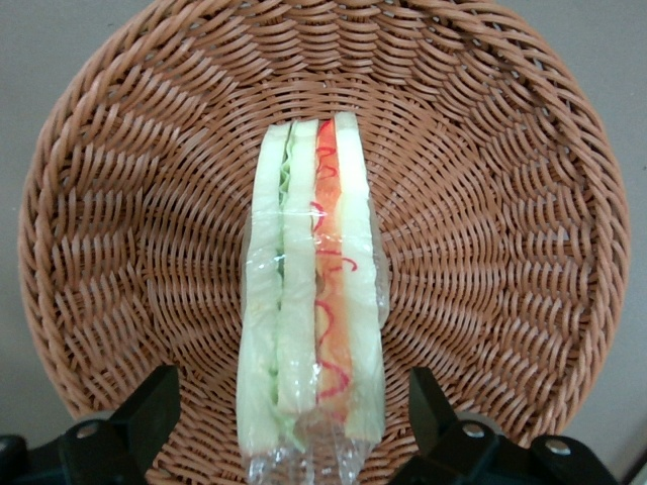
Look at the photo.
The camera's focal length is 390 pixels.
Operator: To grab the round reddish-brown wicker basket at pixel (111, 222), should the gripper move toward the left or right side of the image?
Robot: Left
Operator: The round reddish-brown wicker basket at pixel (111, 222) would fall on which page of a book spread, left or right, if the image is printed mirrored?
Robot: Right
